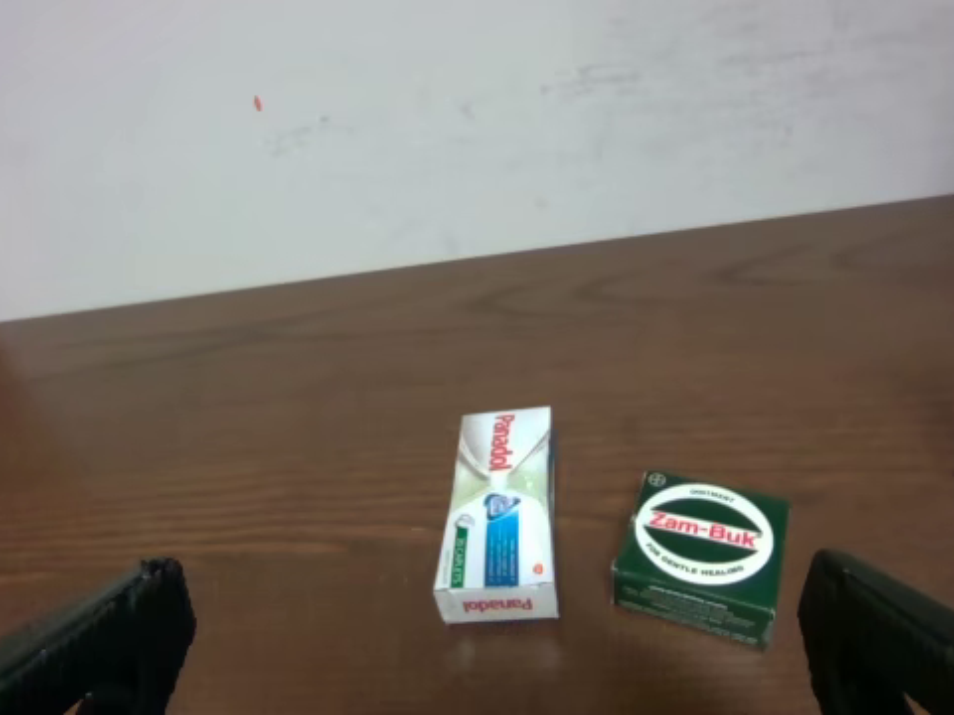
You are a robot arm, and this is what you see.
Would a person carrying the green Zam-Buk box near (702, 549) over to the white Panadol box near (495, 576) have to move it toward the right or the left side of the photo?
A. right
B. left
B
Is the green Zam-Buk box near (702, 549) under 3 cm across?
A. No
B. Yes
A
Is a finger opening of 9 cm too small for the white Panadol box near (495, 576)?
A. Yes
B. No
B
